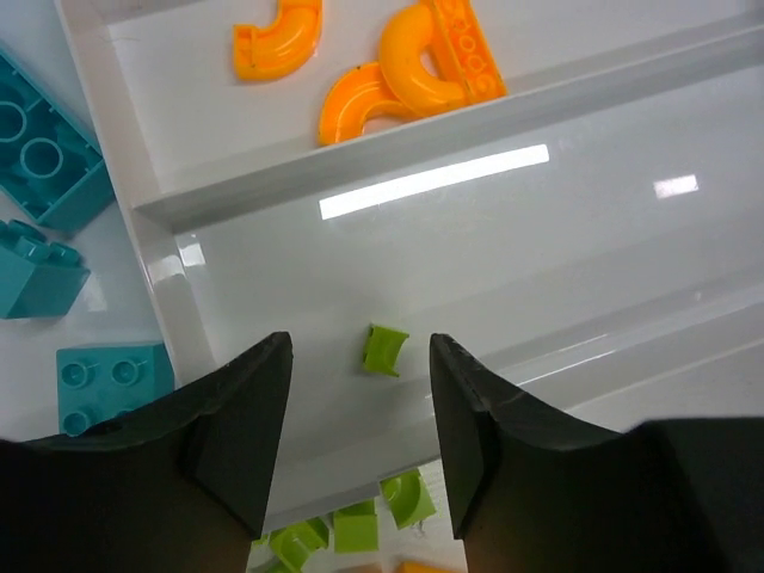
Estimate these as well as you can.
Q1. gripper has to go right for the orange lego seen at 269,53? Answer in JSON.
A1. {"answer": false}

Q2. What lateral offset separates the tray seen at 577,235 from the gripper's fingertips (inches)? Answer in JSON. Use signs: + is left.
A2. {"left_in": -3}

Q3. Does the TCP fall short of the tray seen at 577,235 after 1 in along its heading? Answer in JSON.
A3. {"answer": true}

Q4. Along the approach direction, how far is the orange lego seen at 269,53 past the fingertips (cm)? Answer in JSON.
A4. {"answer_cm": 9}

